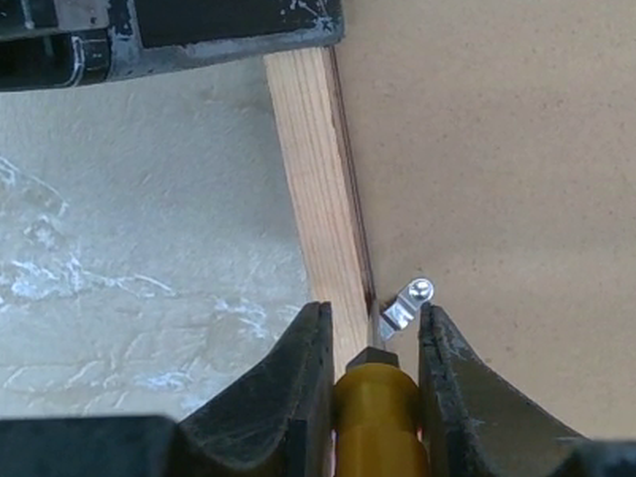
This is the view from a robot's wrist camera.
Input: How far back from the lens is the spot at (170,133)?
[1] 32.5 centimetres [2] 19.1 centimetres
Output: 2
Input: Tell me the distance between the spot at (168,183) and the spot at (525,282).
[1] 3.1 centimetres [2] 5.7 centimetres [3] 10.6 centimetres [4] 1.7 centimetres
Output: 3
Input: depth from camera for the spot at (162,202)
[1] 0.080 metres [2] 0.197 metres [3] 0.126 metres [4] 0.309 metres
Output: 2
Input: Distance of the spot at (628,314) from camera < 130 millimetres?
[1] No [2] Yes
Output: 1
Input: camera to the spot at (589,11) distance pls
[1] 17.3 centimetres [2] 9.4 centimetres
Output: 1
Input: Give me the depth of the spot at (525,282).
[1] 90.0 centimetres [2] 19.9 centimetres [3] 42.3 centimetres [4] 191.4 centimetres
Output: 2
